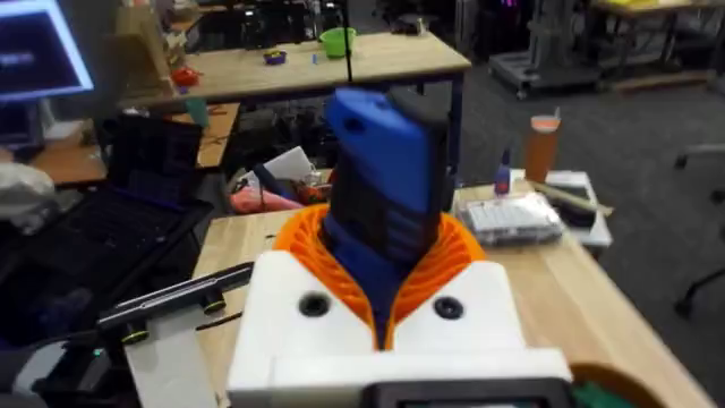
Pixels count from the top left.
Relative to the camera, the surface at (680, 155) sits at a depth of 288.3 centimetres.
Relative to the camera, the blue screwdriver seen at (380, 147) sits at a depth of 14.9 centimetres.
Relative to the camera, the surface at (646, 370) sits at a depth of 60.1 centimetres.
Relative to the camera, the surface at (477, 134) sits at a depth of 344.5 centimetres.
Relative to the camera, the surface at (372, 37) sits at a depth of 297.8 centimetres.
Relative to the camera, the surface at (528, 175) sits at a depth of 146.1 centimetres.
